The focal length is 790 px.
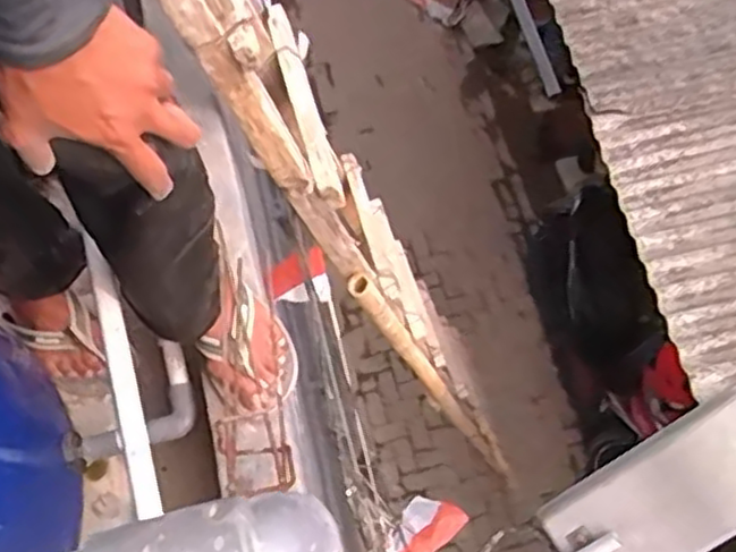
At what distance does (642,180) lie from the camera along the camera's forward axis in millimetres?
2046

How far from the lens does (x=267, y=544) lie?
211 mm

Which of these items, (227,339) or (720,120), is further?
(720,120)

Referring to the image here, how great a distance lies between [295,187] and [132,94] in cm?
79.5

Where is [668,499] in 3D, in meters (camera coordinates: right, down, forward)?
(0.349, 0.260, 0.900)

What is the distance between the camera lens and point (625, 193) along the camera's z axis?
79.63 inches

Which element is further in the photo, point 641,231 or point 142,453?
point 641,231

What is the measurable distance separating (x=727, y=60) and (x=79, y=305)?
1.803 meters

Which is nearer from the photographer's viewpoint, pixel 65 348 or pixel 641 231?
pixel 65 348

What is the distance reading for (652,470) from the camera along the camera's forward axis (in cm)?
92.4

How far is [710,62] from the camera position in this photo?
2.085m

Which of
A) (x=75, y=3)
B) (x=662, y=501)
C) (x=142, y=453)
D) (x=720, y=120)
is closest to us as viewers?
(x=75, y=3)

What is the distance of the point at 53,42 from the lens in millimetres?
496

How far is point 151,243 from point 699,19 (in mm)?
1903

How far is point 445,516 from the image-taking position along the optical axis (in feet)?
4.367

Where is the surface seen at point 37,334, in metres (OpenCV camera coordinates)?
(-0.468, 0.084, 1.122)

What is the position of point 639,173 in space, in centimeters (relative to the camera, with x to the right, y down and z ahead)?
(71.1, -26.7, 206.0)

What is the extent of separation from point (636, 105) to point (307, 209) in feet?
3.696

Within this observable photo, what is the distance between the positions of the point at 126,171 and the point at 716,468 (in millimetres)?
717

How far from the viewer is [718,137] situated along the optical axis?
6.738ft

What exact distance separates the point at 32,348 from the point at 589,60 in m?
1.636

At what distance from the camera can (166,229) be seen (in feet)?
2.324

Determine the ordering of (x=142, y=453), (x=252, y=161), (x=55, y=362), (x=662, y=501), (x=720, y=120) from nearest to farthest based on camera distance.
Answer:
(x=142, y=453) → (x=662, y=501) → (x=55, y=362) → (x=252, y=161) → (x=720, y=120)
